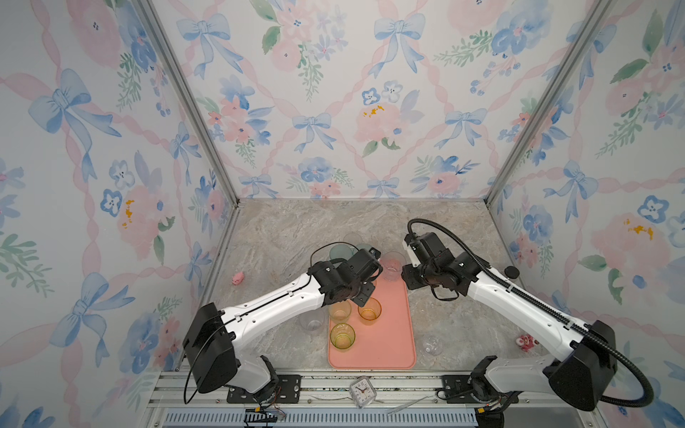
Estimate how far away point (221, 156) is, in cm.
109.9
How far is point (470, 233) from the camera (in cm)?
113.2
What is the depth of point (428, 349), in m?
0.83
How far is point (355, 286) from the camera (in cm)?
62.9
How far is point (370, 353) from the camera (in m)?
0.81
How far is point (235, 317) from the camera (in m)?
0.44
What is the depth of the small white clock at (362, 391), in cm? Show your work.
Opposite edges: (350, 397), (374, 385)
Actual size ≈ 7.2 cm
Size in the image = √((374 - 350)² + (397 - 385)²) = 27 px
Focal length ≈ 270 px
Distance = focal length × actual size / size in the image = 270 × 7.2 / 27 = 72.0 cm
